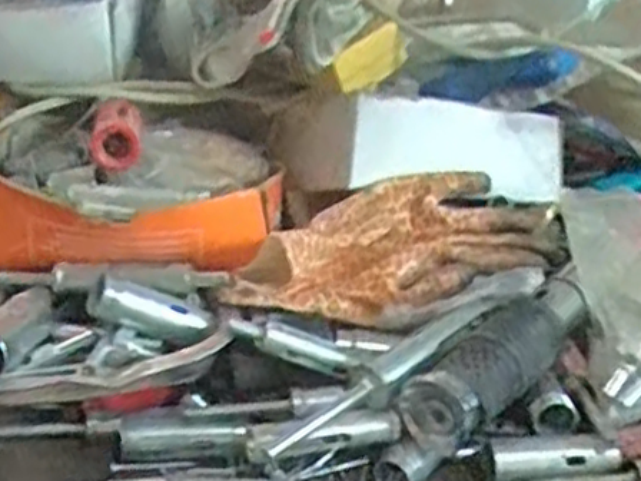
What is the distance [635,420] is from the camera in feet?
1.606

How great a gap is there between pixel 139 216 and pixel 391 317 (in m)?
0.154

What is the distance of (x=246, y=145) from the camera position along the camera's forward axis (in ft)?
2.011

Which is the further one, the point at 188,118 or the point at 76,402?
the point at 188,118

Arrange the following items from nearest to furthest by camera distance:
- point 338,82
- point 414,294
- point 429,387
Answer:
point 429,387 < point 414,294 < point 338,82

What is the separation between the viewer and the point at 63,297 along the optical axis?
511mm

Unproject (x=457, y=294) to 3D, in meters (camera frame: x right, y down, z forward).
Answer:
(0.080, 0.031, 0.534)

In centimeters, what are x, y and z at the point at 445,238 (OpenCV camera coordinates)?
(7.7, -0.1, 56.4)

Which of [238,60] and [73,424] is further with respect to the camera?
[238,60]

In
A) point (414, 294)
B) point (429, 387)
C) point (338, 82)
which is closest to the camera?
point (429, 387)

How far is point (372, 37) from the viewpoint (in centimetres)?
60.2

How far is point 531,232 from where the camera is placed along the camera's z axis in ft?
1.932

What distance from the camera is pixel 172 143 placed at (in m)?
0.616

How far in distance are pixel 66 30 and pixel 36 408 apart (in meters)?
0.320

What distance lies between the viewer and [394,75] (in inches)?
24.15

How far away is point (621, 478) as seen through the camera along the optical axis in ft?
1.561

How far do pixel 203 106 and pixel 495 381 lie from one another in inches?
11.35

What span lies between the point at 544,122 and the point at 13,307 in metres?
0.378

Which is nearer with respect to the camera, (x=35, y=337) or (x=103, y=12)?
(x=35, y=337)

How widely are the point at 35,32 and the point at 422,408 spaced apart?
1.347 ft

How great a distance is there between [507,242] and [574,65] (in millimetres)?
141

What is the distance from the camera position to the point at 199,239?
0.543 m

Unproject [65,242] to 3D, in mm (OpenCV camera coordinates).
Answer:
(-146, 1, 518)
